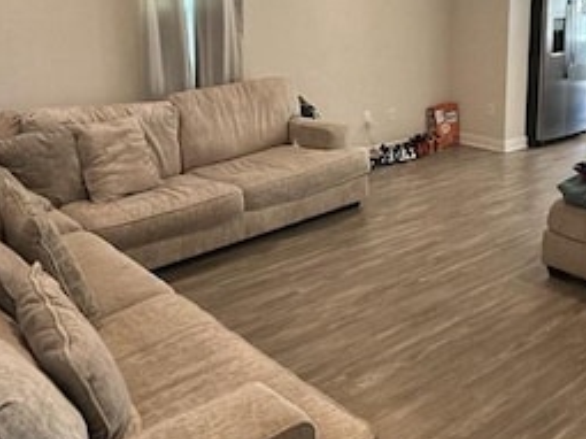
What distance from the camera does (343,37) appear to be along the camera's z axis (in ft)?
18.1

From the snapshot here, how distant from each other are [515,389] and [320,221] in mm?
2085

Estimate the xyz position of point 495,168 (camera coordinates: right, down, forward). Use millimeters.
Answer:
(1770, -450, 5635)

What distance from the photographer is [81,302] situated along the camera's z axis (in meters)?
2.23

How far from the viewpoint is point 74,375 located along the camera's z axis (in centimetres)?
150

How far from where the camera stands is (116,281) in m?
2.60

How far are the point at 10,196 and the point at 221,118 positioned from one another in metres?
2.33

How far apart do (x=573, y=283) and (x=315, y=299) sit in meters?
1.38

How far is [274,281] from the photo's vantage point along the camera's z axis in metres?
3.64

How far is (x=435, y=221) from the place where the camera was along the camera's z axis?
175 inches

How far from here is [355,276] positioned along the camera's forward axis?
3657 mm

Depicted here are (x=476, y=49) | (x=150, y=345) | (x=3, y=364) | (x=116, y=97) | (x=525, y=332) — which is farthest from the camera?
(x=476, y=49)

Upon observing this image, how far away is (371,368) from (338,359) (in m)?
0.15

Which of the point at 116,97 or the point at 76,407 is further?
the point at 116,97

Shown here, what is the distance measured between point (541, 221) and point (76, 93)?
317cm

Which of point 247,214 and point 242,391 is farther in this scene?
point 247,214

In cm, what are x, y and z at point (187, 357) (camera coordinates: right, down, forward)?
(-32, 42, 211)

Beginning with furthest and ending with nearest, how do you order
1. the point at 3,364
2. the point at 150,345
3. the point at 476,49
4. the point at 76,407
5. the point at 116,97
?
the point at 476,49, the point at 116,97, the point at 150,345, the point at 76,407, the point at 3,364

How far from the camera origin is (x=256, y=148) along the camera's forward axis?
4.65 m

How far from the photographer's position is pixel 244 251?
4.04 metres

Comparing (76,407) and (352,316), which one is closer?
(76,407)

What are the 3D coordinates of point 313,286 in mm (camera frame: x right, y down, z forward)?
(117, 344, 3567)

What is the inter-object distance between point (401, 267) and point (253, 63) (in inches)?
84.3
